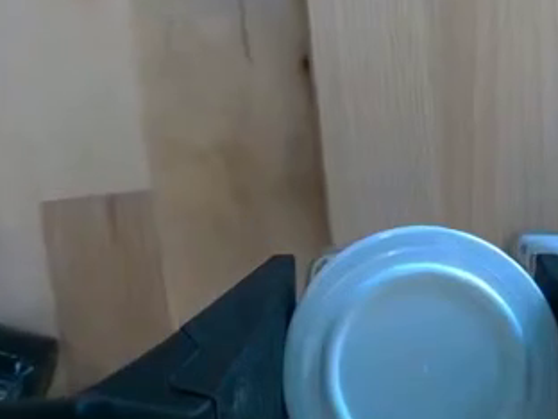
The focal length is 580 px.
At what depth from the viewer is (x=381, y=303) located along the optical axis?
8.7 centimetres

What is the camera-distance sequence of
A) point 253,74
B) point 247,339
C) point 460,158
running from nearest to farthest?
point 247,339
point 460,158
point 253,74

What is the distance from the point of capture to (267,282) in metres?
0.09

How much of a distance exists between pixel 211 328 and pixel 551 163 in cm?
16.7

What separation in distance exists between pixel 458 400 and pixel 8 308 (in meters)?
0.21

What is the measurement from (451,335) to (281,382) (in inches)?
1.03

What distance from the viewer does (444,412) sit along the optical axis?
8.5cm

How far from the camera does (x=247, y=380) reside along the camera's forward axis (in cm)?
7.2

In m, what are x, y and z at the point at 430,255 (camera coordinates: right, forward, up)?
(0.023, 0.087, -0.007)

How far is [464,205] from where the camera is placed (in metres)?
0.20

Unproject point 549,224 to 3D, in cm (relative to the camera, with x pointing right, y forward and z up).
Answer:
(10.0, 20.2, -0.6)

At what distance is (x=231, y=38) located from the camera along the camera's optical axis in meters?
0.24

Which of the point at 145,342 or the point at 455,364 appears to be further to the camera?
the point at 145,342

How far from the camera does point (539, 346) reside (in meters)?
0.08

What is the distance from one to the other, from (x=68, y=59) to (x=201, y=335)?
19.2 centimetres

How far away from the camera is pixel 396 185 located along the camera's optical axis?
0.20 metres

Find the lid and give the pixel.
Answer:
(424, 359)

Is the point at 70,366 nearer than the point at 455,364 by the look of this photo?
No
